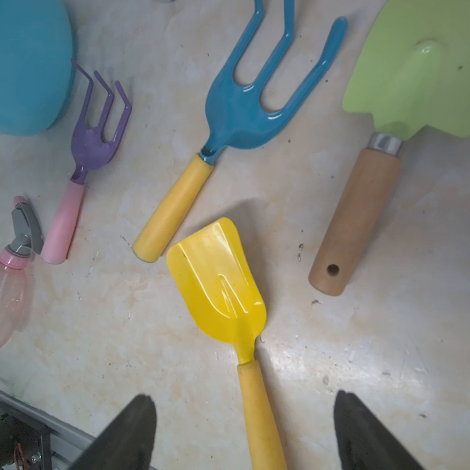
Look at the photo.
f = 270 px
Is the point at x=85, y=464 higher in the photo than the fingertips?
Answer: No.
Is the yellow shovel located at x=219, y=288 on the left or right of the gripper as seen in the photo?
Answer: left
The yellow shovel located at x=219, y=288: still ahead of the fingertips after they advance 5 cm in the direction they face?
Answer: Yes.
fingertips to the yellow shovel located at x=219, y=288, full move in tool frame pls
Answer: Left: 2.1 cm / down: 3.4 cm / forward: 10.8 cm.
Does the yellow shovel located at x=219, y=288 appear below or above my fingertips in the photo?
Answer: Above.
